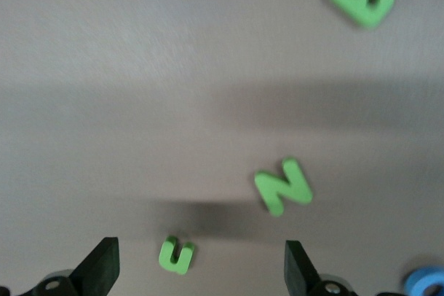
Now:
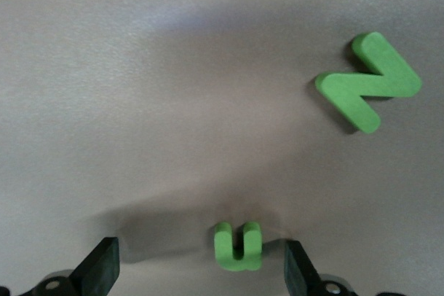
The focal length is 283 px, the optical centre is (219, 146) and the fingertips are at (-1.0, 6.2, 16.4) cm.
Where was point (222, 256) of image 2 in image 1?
[163, 257]
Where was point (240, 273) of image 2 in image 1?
[171, 272]
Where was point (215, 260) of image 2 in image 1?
[158, 259]
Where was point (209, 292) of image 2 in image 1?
[147, 279]
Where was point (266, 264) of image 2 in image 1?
[189, 273]
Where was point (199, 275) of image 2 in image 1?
[143, 266]
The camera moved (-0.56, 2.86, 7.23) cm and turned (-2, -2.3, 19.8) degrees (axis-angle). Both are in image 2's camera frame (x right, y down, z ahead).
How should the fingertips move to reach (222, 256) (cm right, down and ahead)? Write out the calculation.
Match in image 1: (163, 257)
Lens distortion: small
Without the rotation = (163, 257) rotated by (2, 2.3, -19.8) degrees = (214, 256)
Parallax in x = 214 - 222 = -8 px, too small to triangulate
Depth by eye ~ 13.9 cm
Right of the camera = (x - centre x) * depth / focal length = (222 - 219) * 13.9 / 283 = 0.1 cm
Down from the camera = (y - centre y) * depth / focal length = (256 - 146) * 13.9 / 283 = 5.4 cm
Offset = (right, down, depth) - fingertips = (0.1, 5.4, 13.9) - (-1.0, 6.2, 16.4) = (1.1, -0.8, -2.5) cm
Between the fingers? maybe
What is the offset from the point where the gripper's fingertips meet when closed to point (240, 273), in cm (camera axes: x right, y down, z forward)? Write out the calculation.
Match in image 1: (171, 272)
Lens distortion: small, but there's too little parallax to triangulate reliably
Depth by eye ~ 15.1 cm
Right of the camera = (x - centre x) * depth / focal length = (240 - 219) * 15.1 / 283 = 1.1 cm
Down from the camera = (y - centre y) * depth / focal length = (273 - 146) * 15.1 / 283 = 6.8 cm
Offset = (right, down, depth) - fingertips = (1.1, 6.8, 15.1) - (-1.0, 6.2, 16.4) = (2.1, 0.6, -1.3) cm
Between the fingers? maybe
